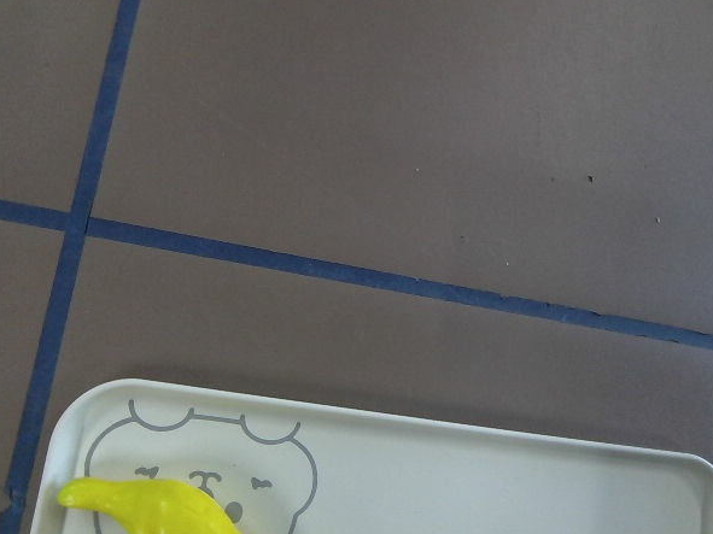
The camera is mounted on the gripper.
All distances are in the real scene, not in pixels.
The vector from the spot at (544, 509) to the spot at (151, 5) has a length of 0.356 m.
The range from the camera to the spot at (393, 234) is 0.321 m.
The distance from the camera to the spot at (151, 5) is 0.308 m.
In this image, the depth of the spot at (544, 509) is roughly 0.316 m.
